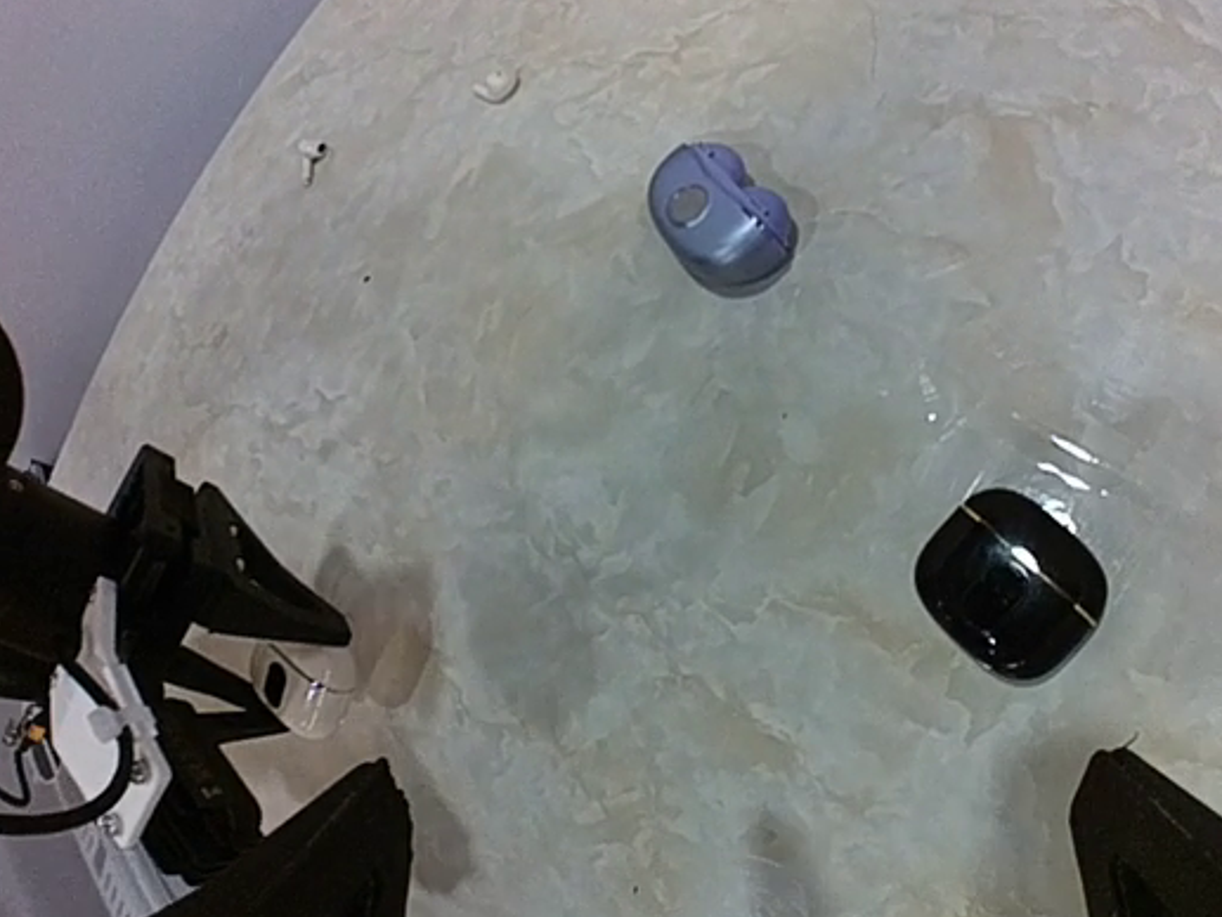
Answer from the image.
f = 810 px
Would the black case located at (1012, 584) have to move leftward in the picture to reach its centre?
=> Yes
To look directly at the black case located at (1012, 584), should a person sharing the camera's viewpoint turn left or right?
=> Right
